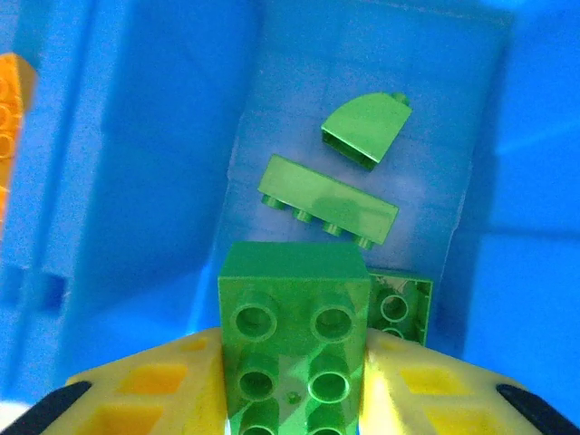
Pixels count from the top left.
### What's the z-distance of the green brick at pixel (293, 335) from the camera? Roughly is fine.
around 8 centimetres

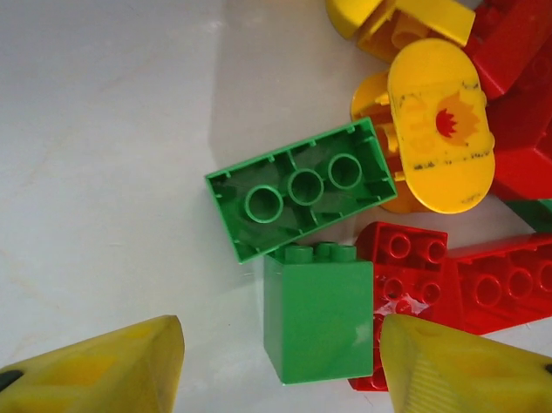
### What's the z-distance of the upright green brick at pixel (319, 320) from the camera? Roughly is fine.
around 11 centimetres

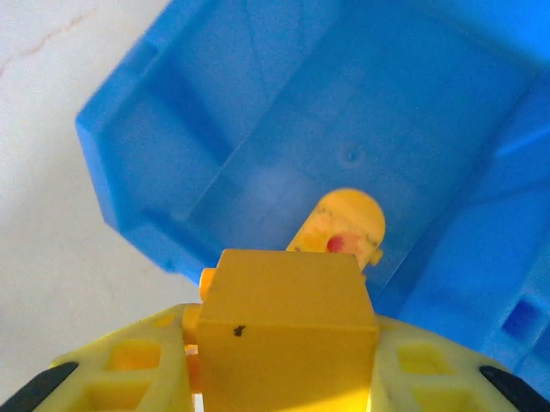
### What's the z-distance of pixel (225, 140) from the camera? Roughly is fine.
around 20 centimetres

